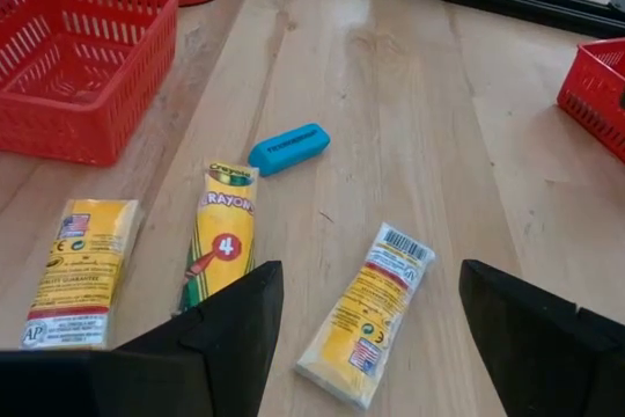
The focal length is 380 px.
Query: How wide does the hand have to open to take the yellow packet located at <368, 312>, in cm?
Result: I'd say 3 cm.
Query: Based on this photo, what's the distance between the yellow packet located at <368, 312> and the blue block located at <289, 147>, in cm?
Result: approx 13 cm
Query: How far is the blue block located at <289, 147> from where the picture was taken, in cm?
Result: The depth is 26 cm.
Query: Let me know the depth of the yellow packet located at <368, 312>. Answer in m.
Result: Somewhere near 0.19 m.
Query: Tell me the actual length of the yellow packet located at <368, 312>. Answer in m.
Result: 0.09 m.
